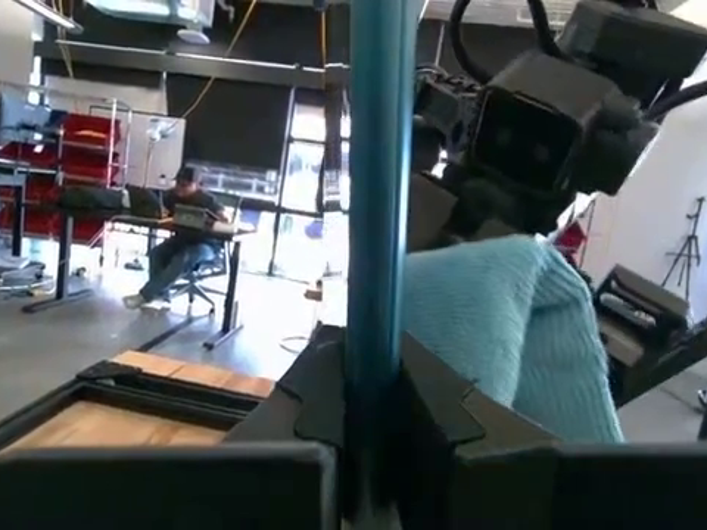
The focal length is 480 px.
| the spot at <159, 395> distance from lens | 0.61 metres |
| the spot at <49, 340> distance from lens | 3.05 metres |
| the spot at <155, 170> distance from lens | 4.30 metres |
